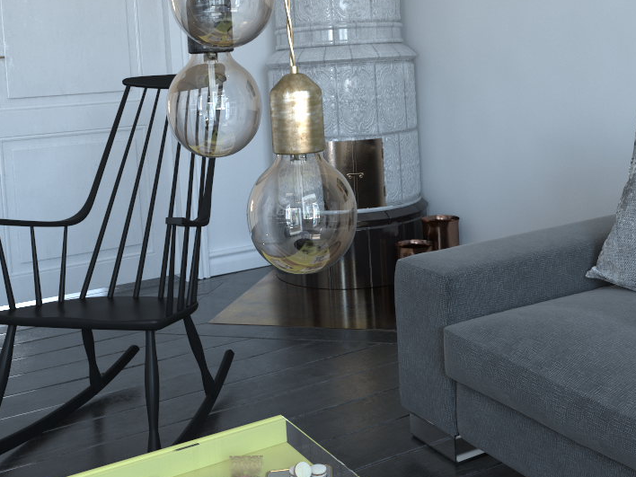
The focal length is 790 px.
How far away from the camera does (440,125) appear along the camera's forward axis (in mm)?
3703

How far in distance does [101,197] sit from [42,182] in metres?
0.28

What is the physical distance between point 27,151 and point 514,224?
2159mm

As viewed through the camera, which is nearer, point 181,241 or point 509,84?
point 509,84

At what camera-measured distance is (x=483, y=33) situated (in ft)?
10.9

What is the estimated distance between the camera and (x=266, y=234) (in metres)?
0.51

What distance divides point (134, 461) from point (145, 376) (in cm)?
347

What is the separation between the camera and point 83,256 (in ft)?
12.2

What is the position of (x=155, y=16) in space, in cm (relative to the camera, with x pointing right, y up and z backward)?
(-78, 106, -368)

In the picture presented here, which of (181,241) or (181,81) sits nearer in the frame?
(181,81)

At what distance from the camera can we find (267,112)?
400cm

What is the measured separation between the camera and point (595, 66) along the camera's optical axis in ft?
9.38

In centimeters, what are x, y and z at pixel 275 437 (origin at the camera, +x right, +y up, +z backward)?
(-56, -256, -1091)

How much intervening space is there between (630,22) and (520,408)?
158cm

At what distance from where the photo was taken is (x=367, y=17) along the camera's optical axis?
3.46 metres

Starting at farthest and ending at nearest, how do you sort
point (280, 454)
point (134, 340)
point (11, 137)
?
point (280, 454), point (11, 137), point (134, 340)

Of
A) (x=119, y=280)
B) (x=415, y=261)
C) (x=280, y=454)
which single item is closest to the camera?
(x=415, y=261)

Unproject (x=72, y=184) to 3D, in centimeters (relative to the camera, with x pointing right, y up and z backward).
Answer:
(-113, 25, -363)

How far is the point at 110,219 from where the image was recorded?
375 cm

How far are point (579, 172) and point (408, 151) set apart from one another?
866mm

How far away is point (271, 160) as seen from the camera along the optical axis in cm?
406

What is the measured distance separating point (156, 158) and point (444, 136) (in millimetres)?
1381

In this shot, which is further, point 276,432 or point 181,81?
point 276,432
